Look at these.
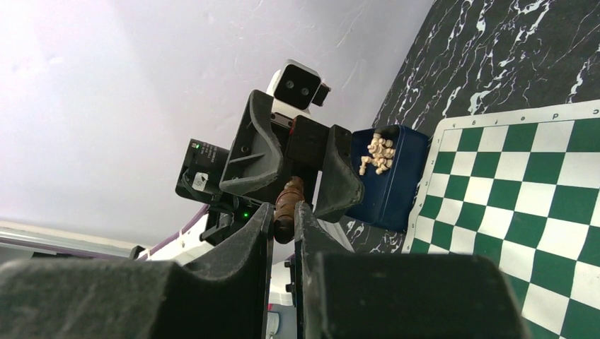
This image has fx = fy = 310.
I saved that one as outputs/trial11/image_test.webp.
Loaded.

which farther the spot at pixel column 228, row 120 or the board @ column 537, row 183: the spot at pixel column 228, row 120
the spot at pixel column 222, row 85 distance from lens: 67.3 centimeters
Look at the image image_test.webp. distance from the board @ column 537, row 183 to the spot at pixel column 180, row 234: 46.3 centimeters
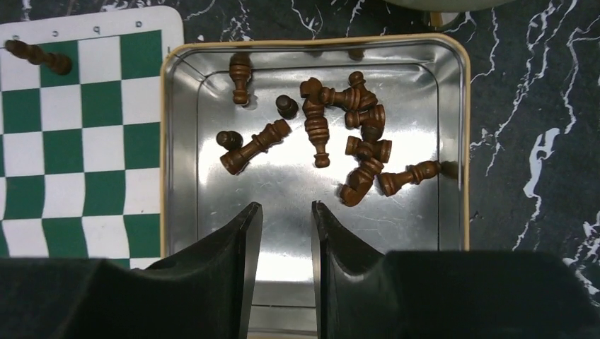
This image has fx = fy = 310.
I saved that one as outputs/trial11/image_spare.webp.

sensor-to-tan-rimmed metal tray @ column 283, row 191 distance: 23.4 centimeters
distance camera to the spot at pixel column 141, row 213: 24.7 centimeters
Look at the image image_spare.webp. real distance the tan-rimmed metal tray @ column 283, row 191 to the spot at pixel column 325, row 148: 4.5 centimeters
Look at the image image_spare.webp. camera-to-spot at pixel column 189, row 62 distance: 20.1 centimeters
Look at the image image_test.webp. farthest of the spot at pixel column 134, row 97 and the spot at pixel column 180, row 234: the spot at pixel column 134, row 97
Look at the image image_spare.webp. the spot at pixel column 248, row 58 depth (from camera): 20.8 centimeters
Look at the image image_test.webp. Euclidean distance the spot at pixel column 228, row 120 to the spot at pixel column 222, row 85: 8.0 centimeters
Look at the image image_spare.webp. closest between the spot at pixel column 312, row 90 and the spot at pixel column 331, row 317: the spot at pixel column 331, row 317
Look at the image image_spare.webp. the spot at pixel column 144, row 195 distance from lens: 24.7 centimeters
